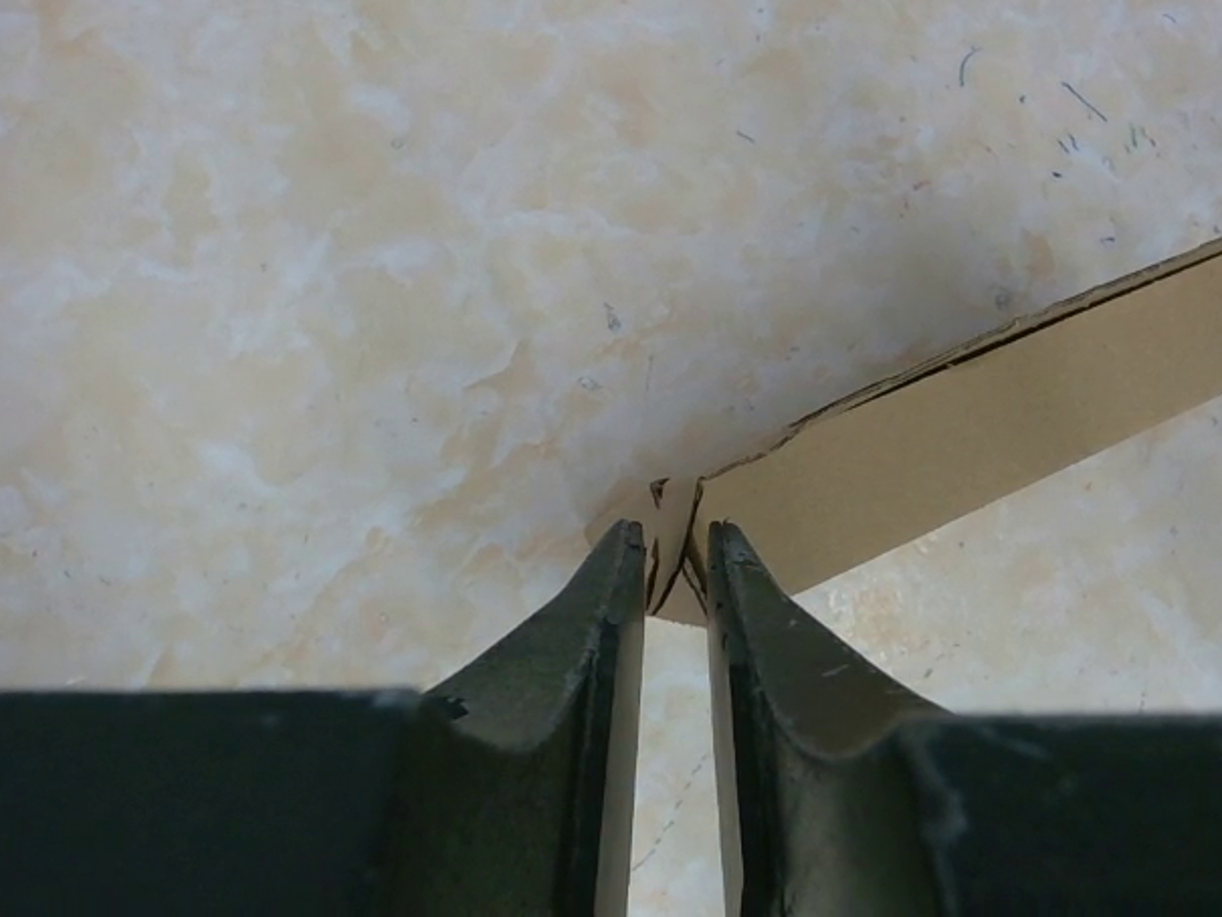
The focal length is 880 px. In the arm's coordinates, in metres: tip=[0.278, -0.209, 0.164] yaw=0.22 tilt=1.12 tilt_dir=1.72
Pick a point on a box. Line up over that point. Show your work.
Box: at (966, 427)
Spot straight below the gripper: (663, 553)
Gap right in the image: about 0.064 m
Gap up in the image: about 0.028 m
Image right, in the arm's axes = (cos(yaw), sin(yaw)) = (cos(0.22), sin(0.22)) = (0.976, 0.218)
Image up, in the arm's axes = (-sin(yaw), cos(yaw)) = (-0.218, 0.976)
Move = gap right * image right + gap up * image up = 0.064 * (0.976, 0.218) + 0.028 * (-0.218, 0.976) = (0.056, 0.041) m
New position = tip + move = (0.278, -0.209) + (0.056, 0.041) = (0.334, -0.168) m
Distance to move = sqrt(0.056^2 + 0.041^2) = 0.069 m
Lined up before the move (within 0.02 m)? 0.069 >= 0.02, so no
